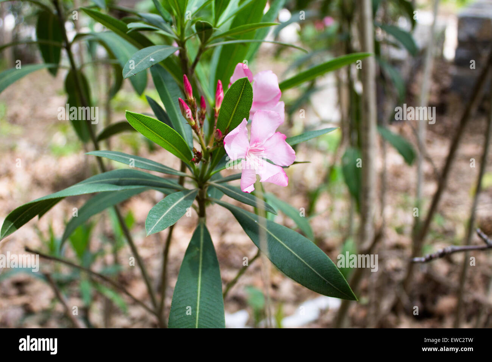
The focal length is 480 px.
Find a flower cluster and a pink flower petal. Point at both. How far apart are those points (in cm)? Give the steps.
Flower cluster: at (261, 133), depth ≈ 32.9 cm
Pink flower petal: at (237, 142), depth ≈ 31.8 cm
Offset across the image ≈ 1.8 cm
Depth offset = 32.9 - 31.8 = 1.1 cm
Distance = sqrt(offset across the image^2 + depth offset^2) = sqrt(1.8^2 + 1.1^2) = 2.1 cm
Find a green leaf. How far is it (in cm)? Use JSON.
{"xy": [293, 255], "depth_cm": 33.8}
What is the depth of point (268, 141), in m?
0.331
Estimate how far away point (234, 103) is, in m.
0.322
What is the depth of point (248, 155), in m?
0.329
